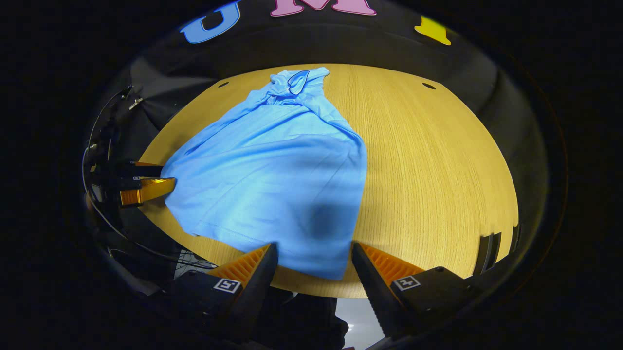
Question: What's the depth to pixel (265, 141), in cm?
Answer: about 22.5cm

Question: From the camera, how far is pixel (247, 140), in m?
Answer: about 0.230m

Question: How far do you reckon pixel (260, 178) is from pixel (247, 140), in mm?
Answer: about 91mm

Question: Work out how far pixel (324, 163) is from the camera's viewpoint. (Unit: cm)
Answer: about 18.9cm

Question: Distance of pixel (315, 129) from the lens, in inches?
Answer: about 9.0in

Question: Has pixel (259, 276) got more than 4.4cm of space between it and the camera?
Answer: yes

